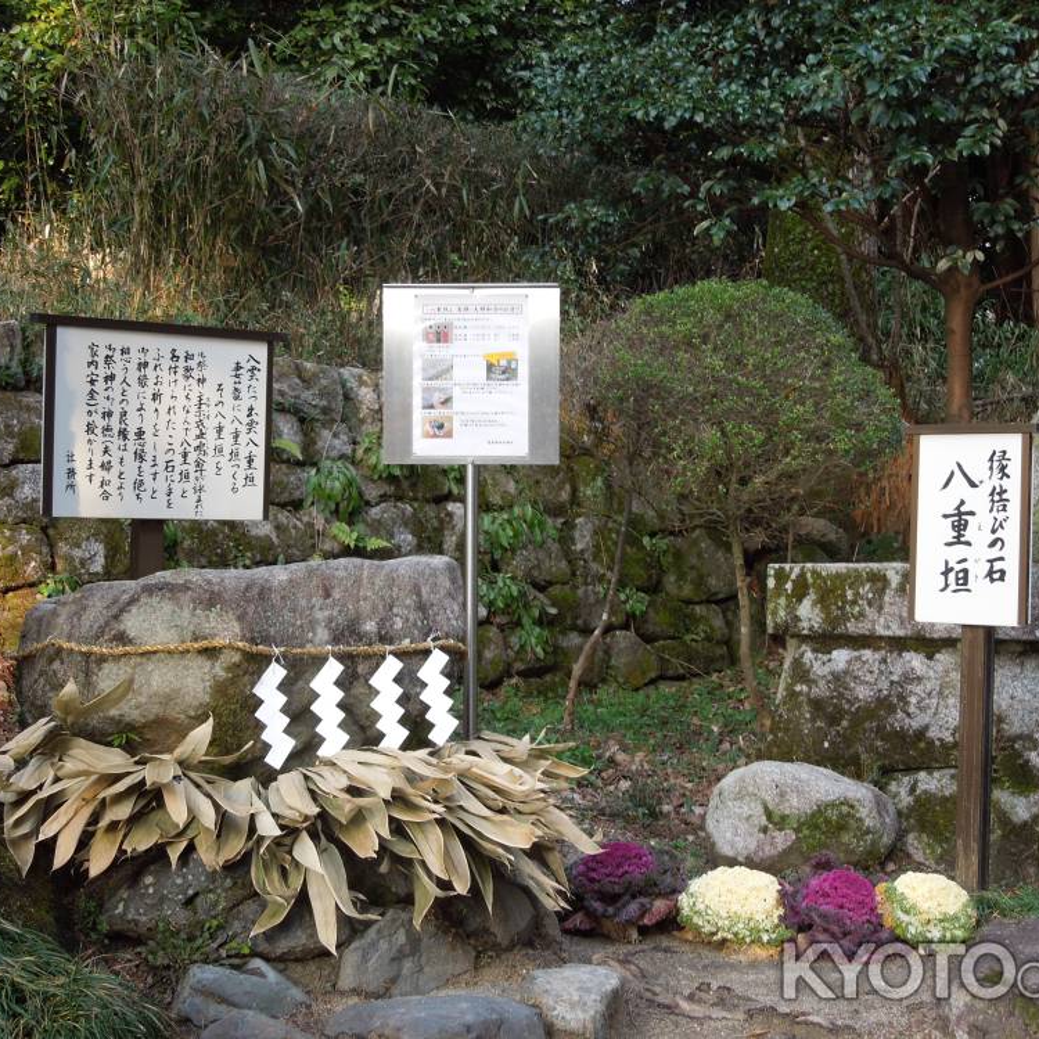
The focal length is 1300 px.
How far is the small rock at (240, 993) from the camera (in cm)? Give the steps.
Opposite edges: (173, 1012), (306, 995)
Real size ≈ 36.0 cm
Size in pixels = √((306 − 173)² + (1012 − 995)²) = 134 px
Depth = focal length × real size ÷ size in pixels = 1300 × 36.0 ÷ 134 = 349.3 cm
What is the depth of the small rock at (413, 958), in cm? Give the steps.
Opposite edges: (339, 955), (475, 954)
Real size ≈ 39.2 cm
Size in pixels = √((475 − 339)² + (955 − 954)²) = 136 px
Depth = focal length × real size ÷ size in pixels = 1300 × 39.2 ÷ 136 = 374.7 cm
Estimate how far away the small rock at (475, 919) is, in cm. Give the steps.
Opposite edges: (460, 933), (532, 900)
Real size ≈ 24.3 cm
Size in pixels = √((532 − 460)² + (933 − 900)²) = 79 px
Depth = focal length × real size ÷ size in pixels = 1300 × 24.3 ÷ 79 = 399.9 cm
